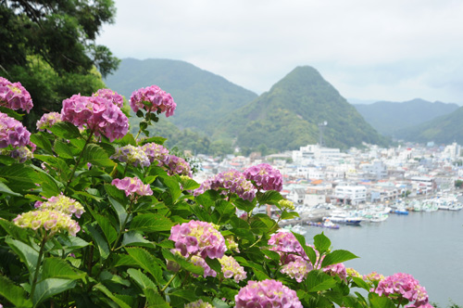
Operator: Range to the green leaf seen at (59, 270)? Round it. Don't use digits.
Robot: One hundred twenty-four centimetres
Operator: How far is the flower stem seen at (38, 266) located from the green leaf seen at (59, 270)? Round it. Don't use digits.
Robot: Five centimetres
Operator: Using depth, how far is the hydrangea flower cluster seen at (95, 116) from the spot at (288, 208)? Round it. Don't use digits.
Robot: Fifty-one centimetres
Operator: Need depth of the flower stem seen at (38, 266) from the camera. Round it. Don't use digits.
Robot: One hundred twenty-four centimetres
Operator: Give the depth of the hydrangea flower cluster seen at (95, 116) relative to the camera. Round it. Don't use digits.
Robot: One hundred thirty-one centimetres
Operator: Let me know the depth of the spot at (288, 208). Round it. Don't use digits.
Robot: One hundred thirty-eight centimetres
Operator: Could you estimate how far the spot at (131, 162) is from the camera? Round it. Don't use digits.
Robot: One hundred thirty-three centimetres
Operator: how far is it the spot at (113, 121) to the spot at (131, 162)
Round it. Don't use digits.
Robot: Ten centimetres
